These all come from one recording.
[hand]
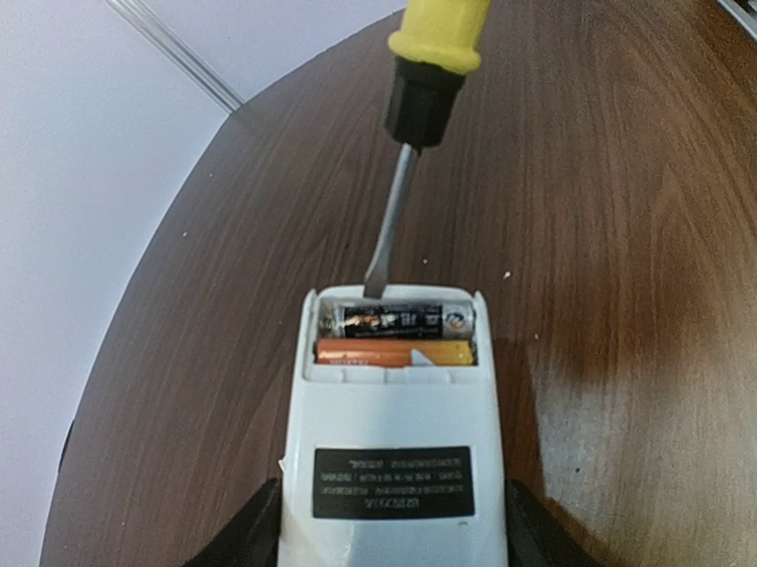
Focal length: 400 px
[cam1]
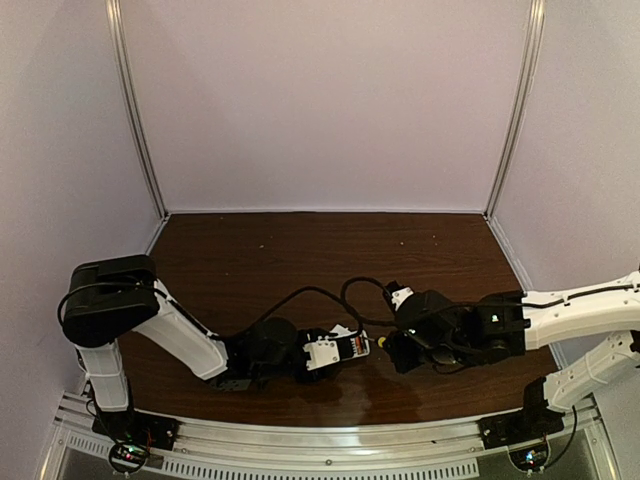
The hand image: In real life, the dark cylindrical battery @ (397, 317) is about 5 cm long.
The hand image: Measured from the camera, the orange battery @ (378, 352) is 11 cm away.
